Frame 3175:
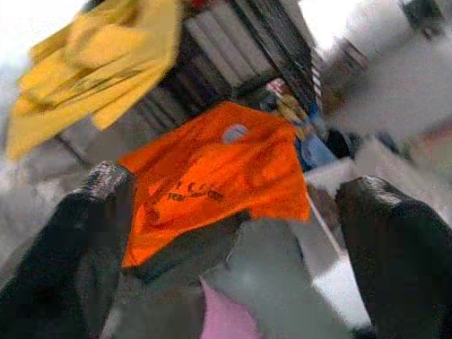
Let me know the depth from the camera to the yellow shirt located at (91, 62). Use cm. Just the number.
72.5
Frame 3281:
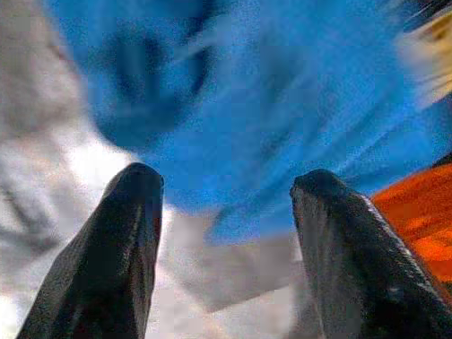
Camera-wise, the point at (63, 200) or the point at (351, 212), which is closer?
point at (351, 212)
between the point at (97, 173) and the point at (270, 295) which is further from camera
point at (270, 295)
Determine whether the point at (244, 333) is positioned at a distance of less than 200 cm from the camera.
Yep.
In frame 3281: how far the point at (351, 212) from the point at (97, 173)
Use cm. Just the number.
83.9
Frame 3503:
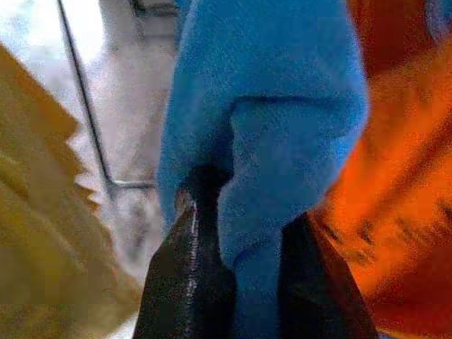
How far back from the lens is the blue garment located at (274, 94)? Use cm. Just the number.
6.4
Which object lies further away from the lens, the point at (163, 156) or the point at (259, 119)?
point at (163, 156)
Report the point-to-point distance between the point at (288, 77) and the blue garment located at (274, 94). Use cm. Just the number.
0.4
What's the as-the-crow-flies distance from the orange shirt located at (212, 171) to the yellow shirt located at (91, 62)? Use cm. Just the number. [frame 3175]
35.7
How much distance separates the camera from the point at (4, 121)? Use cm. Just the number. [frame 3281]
78.2
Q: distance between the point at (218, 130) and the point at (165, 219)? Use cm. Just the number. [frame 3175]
26.1
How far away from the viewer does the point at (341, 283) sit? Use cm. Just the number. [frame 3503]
6.2
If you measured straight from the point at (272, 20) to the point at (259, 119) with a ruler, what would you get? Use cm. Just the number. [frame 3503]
1.7
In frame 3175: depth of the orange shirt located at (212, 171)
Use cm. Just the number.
86.3
